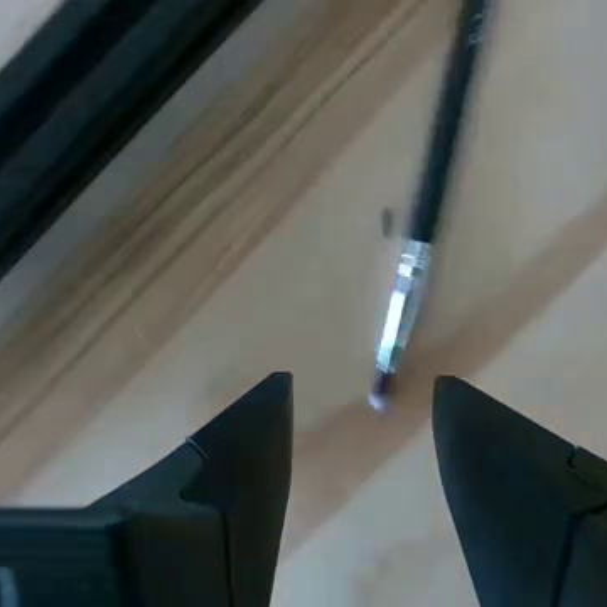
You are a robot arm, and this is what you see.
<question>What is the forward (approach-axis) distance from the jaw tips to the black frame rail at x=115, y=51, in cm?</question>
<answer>About 2.7 centimeters.</answer>
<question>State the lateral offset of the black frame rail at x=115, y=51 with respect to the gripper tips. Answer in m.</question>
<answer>My estimate is 0.053 meters to the left.</answer>
